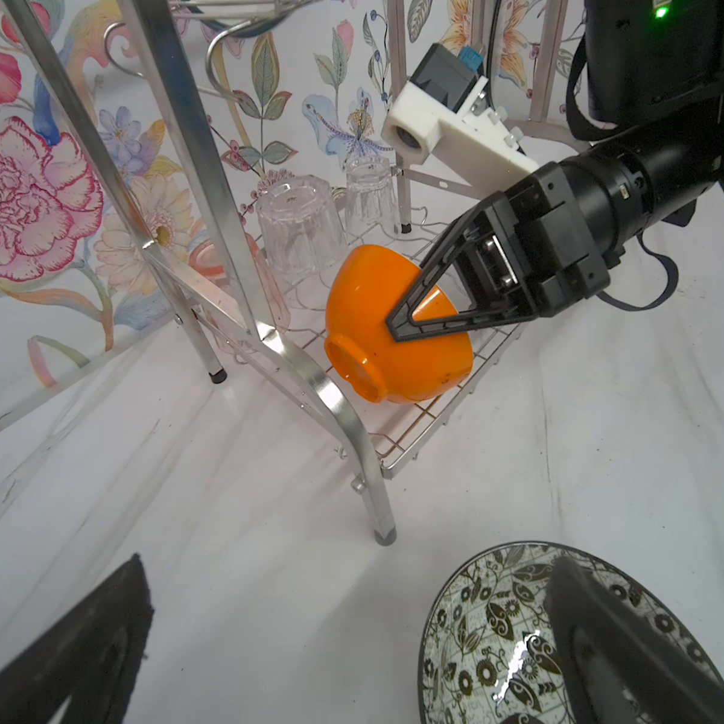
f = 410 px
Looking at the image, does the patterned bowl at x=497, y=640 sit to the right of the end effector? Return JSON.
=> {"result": true}
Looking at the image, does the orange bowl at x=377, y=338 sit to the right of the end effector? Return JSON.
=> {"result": true}
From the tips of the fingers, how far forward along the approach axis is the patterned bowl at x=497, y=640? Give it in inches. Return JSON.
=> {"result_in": 2.4}
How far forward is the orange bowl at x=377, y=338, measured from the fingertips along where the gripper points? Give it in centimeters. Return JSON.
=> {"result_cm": 16.6}
